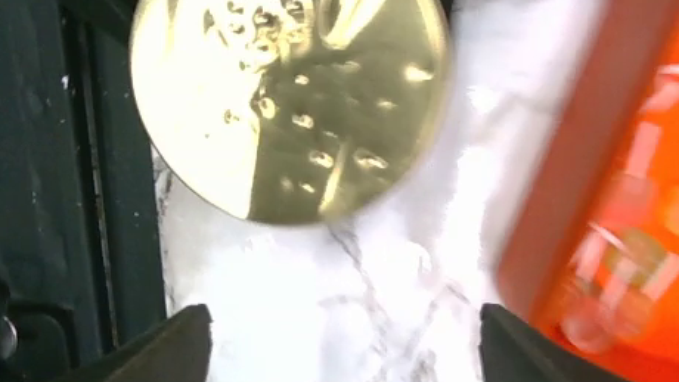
left/right shift for the gold tin near column 290, row 39: 0.013 m to the left
the gold tin near column 290, row 39 offset from the jaw tips along pointing direction: 0.051 m
fingertip plane to the orange tray near column 676, row 223: 0.068 m
the orange tray near column 676, row 223 left or right of hand: Right
